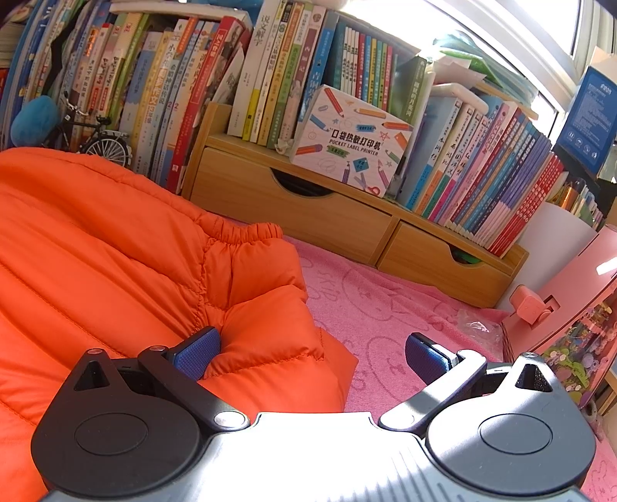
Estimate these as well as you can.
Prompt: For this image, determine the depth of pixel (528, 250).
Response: 37 centimeters from the camera.

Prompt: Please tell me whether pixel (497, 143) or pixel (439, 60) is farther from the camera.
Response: Pixel (497, 143), by depth.

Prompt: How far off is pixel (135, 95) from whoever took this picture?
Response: Maybe 27 centimeters.

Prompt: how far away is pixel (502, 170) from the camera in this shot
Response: Somewhere near 35 centimeters.

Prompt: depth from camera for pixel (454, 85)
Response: 28 centimeters, roughly.

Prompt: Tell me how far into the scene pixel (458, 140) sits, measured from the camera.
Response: Somewhere near 31 centimeters.

